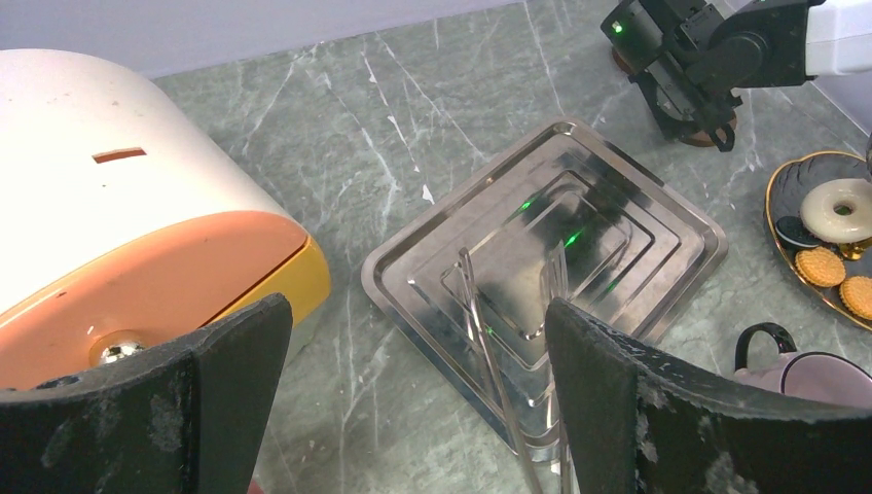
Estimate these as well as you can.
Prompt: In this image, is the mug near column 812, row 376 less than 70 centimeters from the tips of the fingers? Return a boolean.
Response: True

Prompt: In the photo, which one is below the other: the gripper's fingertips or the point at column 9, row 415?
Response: The point at column 9, row 415

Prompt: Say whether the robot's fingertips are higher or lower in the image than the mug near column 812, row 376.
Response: Higher

